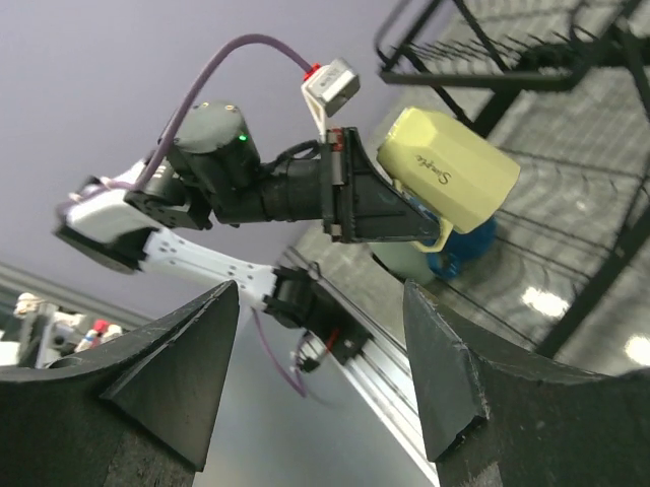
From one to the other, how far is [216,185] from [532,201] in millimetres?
427

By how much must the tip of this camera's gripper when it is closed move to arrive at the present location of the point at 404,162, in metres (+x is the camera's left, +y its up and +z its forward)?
(-0.067, 0.086, 0.193)

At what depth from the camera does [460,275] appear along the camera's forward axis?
0.566 metres

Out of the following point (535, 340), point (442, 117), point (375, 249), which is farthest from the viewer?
point (375, 249)

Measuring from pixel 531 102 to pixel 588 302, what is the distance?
0.373 m

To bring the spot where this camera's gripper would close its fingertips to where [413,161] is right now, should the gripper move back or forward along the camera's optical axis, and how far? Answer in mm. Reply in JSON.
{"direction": "forward", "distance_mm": 189}

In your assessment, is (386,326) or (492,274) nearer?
(492,274)

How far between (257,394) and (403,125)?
62.1cm

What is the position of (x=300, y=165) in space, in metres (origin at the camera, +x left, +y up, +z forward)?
(0.029, 0.067, 0.353)

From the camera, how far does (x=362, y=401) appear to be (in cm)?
58.2

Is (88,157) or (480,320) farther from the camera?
(88,157)

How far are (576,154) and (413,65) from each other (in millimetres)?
249

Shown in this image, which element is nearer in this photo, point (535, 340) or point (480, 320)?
point (535, 340)

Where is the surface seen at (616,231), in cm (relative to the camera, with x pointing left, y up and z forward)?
(-31.9, 1.1, 44.3)

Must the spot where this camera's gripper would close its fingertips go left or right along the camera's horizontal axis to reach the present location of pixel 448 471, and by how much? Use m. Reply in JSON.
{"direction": "right", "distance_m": 0.031}

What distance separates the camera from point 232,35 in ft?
2.506

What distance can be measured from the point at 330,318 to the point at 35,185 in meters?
0.567

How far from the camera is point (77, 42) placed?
66.1cm

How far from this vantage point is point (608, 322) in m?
0.407

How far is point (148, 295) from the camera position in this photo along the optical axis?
2.757 ft

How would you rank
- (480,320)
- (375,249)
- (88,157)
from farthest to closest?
(88,157) > (375,249) > (480,320)

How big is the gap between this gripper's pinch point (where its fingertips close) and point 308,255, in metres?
0.737

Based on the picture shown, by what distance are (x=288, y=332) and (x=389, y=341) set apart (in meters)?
0.261

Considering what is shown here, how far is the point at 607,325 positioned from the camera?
0.407 m

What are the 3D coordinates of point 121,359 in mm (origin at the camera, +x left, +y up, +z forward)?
(40, -23, 76)

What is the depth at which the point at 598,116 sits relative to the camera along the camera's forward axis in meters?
0.530

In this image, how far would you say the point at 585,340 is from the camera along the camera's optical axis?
41.4 centimetres
